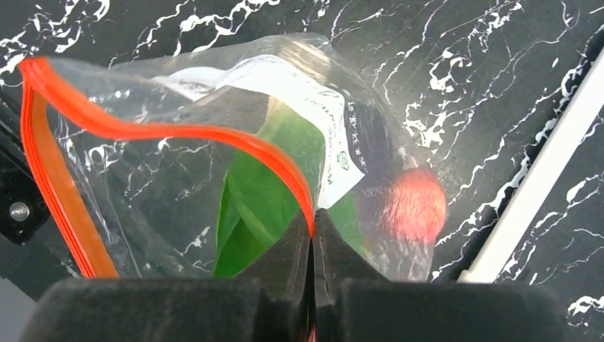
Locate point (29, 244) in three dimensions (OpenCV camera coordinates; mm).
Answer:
(-294, 79, 408)

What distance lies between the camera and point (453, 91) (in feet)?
1.195

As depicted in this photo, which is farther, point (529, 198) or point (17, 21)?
point (17, 21)

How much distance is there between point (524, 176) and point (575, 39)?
143 mm

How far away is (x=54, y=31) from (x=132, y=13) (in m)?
0.083

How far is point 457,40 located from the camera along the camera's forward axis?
0.358 meters

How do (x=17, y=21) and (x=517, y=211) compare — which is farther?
(x=17, y=21)

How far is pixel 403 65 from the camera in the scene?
364 millimetres

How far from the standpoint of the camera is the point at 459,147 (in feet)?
1.217

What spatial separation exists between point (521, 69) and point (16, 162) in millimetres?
527

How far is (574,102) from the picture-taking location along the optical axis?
0.342 metres

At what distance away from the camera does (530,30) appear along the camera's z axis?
35.3 centimetres

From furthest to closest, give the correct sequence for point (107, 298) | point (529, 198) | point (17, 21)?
point (17, 21) > point (529, 198) > point (107, 298)

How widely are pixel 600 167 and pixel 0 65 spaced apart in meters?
0.625

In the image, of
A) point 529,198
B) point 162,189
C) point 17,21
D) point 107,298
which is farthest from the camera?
point 17,21

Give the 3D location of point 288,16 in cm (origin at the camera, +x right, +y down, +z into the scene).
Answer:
(-1.3, -15.2, 36.4)

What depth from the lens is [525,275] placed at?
0.384 meters

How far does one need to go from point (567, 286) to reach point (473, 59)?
263mm

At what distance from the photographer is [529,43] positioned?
35.4 cm

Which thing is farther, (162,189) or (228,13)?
(228,13)

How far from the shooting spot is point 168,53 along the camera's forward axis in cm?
37.5

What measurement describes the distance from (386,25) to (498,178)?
194mm

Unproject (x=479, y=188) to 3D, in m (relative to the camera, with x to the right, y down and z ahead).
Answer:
(0.184, 0.018, 0.375)
